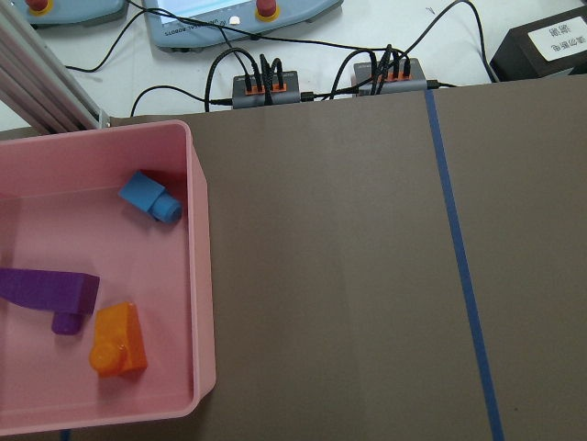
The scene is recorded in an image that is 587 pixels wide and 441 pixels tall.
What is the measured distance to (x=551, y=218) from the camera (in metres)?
0.440

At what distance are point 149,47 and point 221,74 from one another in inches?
5.04

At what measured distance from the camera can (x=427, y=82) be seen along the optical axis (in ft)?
1.930

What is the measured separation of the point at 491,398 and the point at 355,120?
1.028ft

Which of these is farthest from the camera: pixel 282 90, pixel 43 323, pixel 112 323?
pixel 282 90

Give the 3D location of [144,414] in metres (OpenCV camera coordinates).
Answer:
(-0.109, 0.141, 0.306)

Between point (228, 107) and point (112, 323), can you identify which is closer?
point (112, 323)

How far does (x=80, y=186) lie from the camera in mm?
459

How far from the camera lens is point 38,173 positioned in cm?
42.6

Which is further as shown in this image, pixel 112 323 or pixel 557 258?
pixel 557 258

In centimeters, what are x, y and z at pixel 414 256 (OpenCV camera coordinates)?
(12.2, 3.8, 43.3)

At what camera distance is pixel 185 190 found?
462 millimetres

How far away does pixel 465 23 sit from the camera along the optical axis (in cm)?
65.3

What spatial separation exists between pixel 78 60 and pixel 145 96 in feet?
0.448

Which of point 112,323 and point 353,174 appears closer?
point 112,323

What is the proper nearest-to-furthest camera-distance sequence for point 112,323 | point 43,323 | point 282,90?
point 112,323, point 43,323, point 282,90

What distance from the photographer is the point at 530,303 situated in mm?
414

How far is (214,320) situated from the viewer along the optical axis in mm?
419

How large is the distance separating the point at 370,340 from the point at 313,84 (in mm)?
386

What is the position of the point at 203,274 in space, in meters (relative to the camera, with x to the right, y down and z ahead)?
(-0.082, 0.049, 0.378)

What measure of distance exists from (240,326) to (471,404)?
0.226 metres

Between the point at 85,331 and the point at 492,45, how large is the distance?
26.15 inches

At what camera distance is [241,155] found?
47.6 cm
